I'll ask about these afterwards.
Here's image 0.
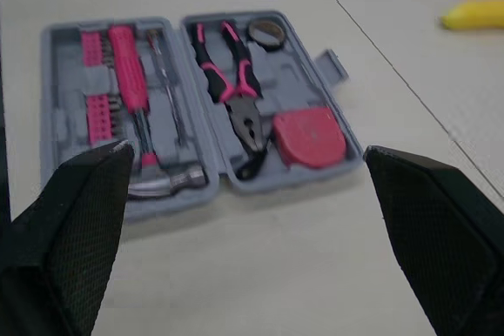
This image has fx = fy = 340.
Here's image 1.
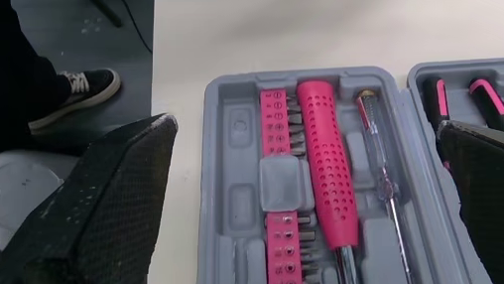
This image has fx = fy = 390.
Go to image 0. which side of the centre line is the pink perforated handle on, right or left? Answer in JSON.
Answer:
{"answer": "left"}
